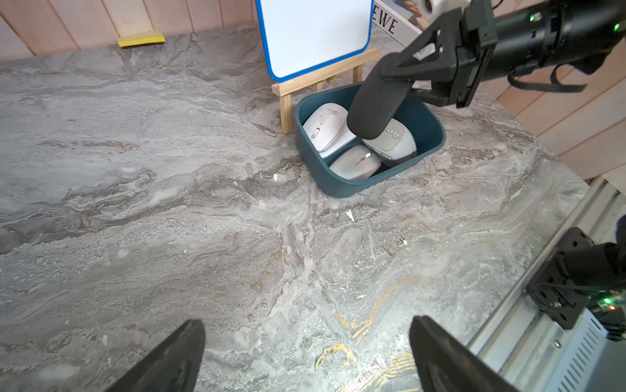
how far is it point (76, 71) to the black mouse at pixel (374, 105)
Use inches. 19.2 in
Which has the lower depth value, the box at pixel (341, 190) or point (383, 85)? point (383, 85)
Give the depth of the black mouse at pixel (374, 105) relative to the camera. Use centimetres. 28.1 cm
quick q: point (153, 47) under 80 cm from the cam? yes
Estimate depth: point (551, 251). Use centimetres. 37.4 cm
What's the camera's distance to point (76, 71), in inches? 14.4 in
